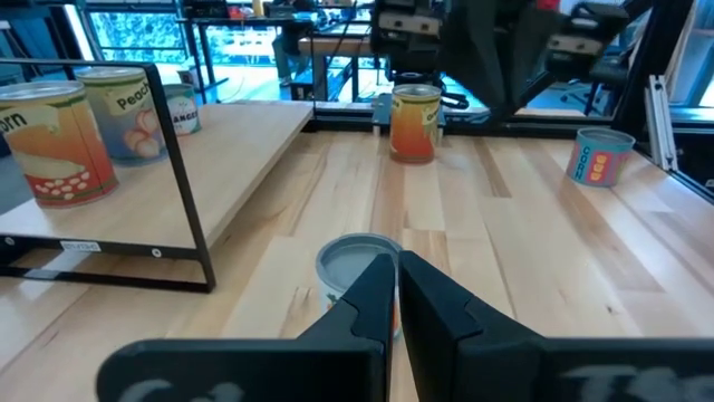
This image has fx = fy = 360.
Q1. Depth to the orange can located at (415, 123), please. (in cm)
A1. ~49 centimetres

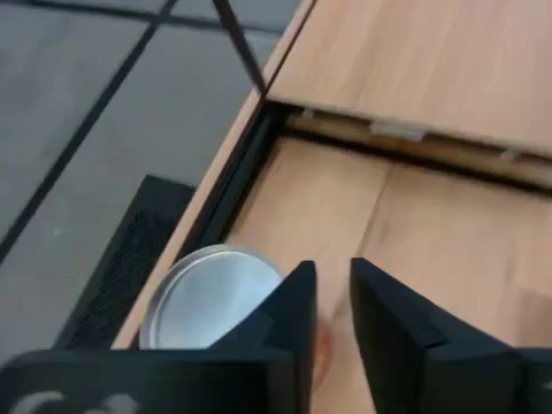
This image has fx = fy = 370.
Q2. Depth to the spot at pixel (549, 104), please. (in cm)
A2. ~20 centimetres

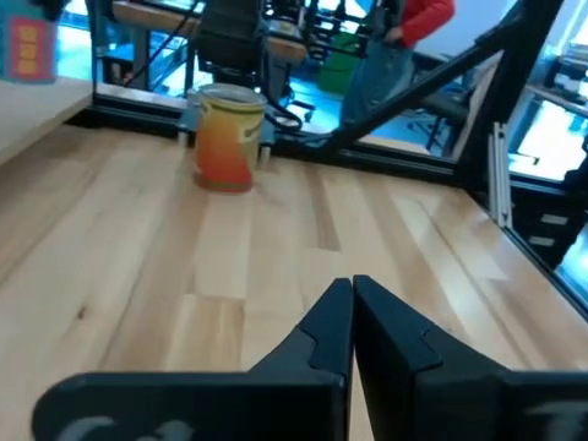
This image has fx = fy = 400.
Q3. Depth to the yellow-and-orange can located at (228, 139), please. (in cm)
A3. ~40 centimetres

